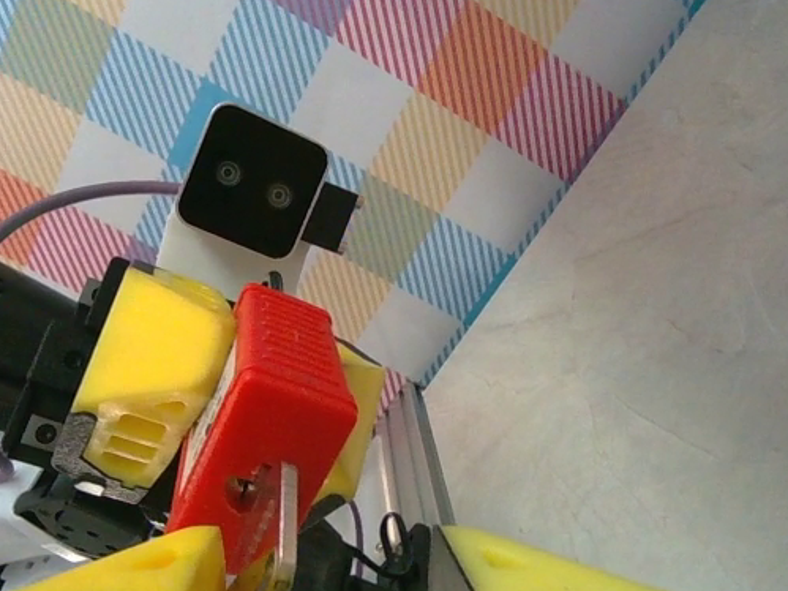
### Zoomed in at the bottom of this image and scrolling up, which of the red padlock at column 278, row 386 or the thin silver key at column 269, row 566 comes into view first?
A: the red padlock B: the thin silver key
B

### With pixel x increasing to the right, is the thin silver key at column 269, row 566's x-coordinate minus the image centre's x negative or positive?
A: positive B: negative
B

